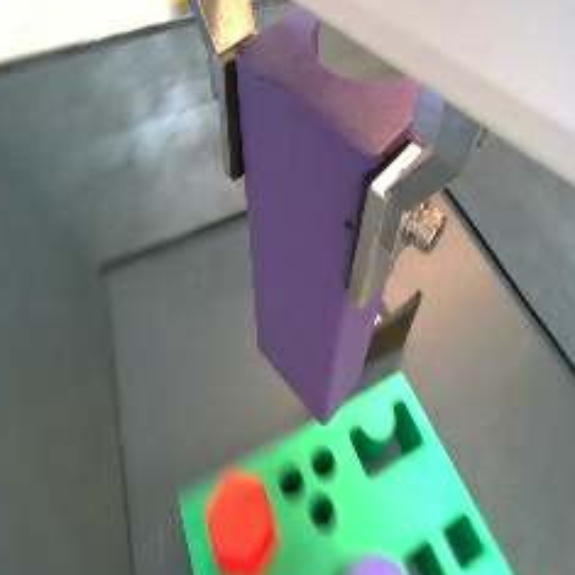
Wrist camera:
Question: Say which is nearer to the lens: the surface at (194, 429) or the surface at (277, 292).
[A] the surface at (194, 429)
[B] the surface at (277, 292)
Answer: B

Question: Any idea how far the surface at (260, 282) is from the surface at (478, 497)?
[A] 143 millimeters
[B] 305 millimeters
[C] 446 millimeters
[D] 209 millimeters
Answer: B

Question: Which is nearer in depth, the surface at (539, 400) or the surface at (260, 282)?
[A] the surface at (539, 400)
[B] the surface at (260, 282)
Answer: B

